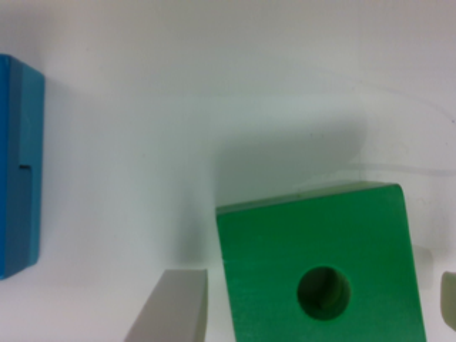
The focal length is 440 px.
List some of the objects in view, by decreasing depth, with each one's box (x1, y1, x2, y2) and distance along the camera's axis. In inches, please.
- blue plastic block: [0, 54, 44, 279]; 5.6 in
- green block with hole: [217, 182, 426, 342]; 5.4 in

